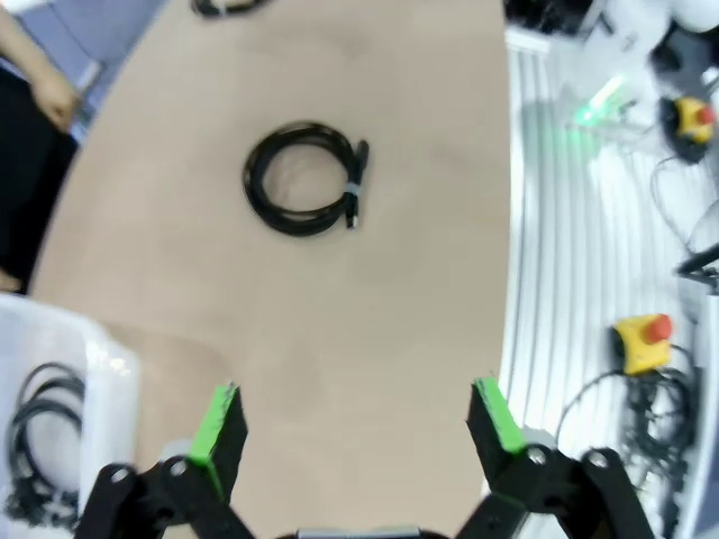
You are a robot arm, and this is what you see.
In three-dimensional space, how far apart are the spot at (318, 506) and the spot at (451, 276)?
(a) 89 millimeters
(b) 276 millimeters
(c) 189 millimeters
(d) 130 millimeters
b

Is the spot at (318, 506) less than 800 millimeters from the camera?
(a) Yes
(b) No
a

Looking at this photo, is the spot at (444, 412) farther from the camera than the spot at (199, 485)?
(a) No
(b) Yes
b

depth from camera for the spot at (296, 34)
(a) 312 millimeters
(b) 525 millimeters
b

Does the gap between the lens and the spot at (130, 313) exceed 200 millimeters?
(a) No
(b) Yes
b

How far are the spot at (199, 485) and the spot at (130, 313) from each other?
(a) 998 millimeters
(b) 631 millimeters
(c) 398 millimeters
c

